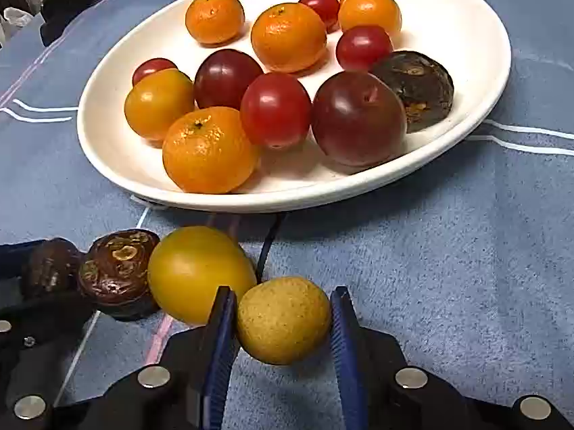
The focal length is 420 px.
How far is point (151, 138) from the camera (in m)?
0.22
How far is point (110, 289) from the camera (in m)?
0.16
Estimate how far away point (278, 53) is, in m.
0.23
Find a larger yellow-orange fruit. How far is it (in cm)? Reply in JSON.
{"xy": [201, 273], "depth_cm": 13.9}
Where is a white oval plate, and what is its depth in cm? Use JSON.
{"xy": [485, 32], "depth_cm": 20.5}
